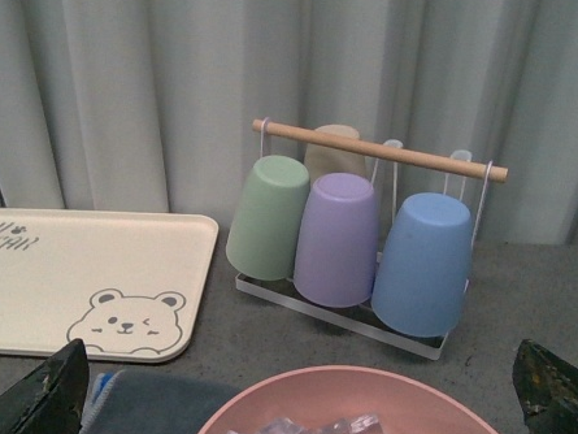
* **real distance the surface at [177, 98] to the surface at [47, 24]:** 17 cm
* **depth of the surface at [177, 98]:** 62 cm
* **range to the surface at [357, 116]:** 63 cm
